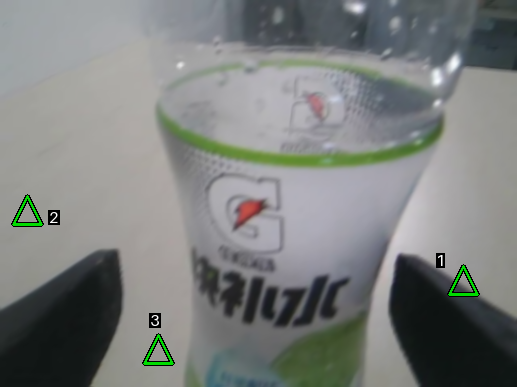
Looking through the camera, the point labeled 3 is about 20 centimetres away.
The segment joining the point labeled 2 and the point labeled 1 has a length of 30 centimetres.
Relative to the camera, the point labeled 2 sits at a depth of 29 centimetres.
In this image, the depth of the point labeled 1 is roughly 25 centimetres.
